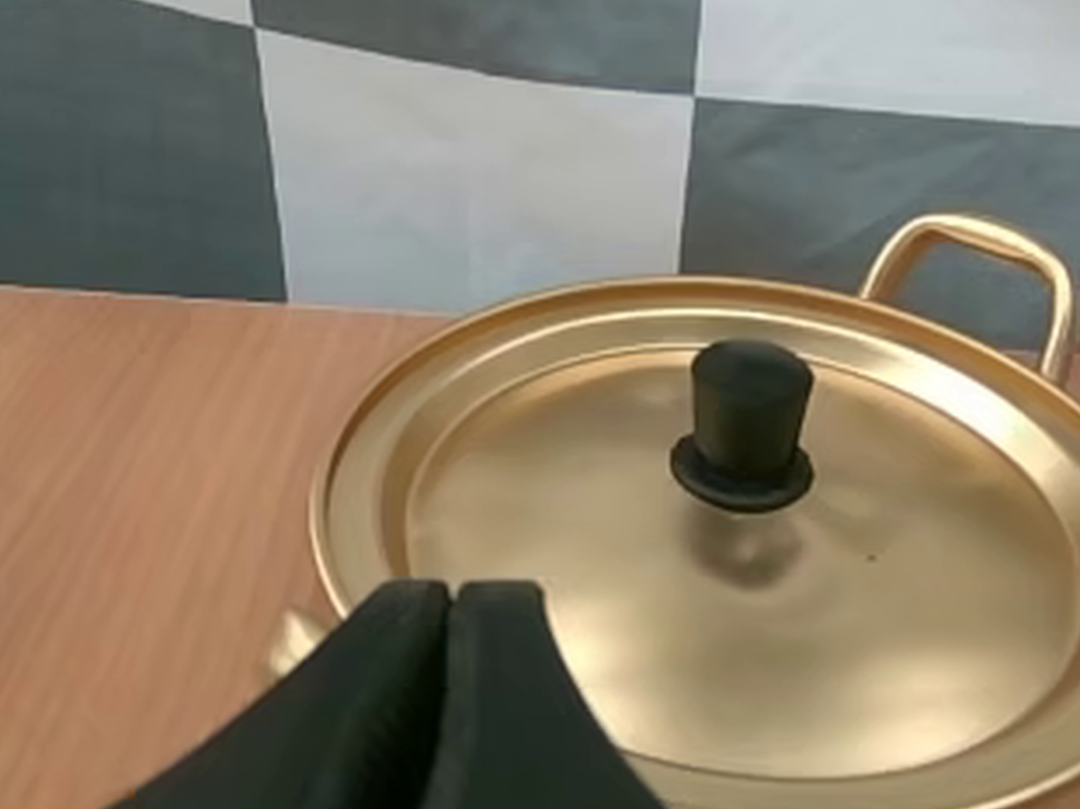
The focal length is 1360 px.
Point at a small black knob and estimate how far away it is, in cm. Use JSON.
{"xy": [737, 463], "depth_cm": 26.0}
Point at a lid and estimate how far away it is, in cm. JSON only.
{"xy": [869, 591], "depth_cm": 24.4}
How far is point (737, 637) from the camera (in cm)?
23.1
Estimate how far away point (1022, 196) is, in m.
0.46
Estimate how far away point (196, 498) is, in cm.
37.0
